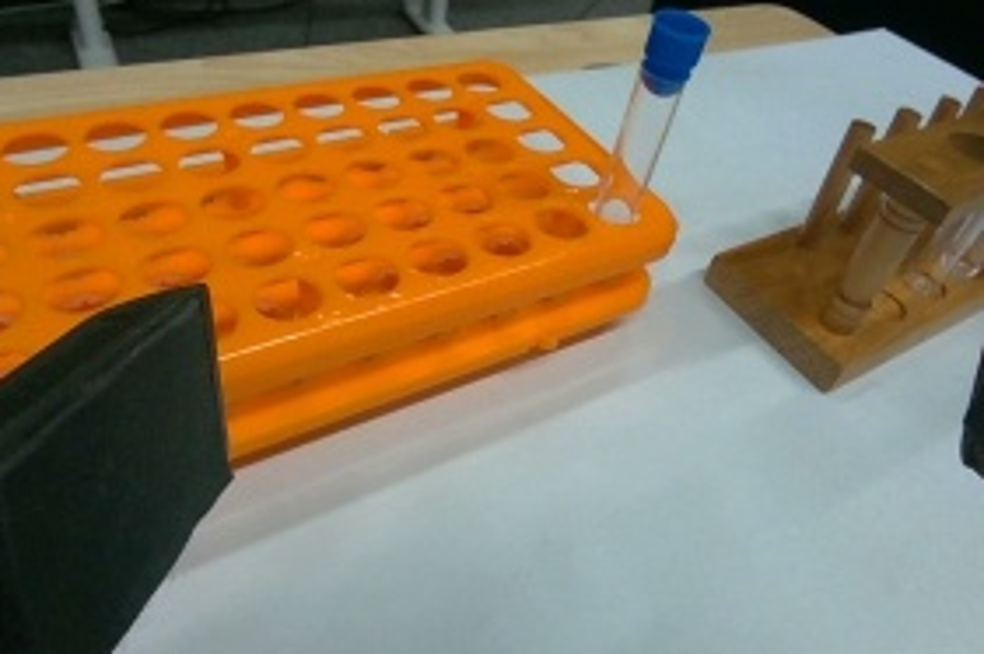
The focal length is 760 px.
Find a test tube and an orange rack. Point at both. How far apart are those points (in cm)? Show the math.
Test tube: pixel (677, 29), depth ≈ 21.2 cm
Orange rack: pixel (400, 250), depth ≈ 22.3 cm
Offset in the image plane ≈ 10.0 cm
Depth offset = 22.3 − 21.2 = 1.1 cm
Total distance = √(offset in the image plane² + depth offset²) = √(10.0² + 1.1²) = 10.1 cm
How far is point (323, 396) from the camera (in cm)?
21.2
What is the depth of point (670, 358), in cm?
27.8
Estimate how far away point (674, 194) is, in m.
0.362
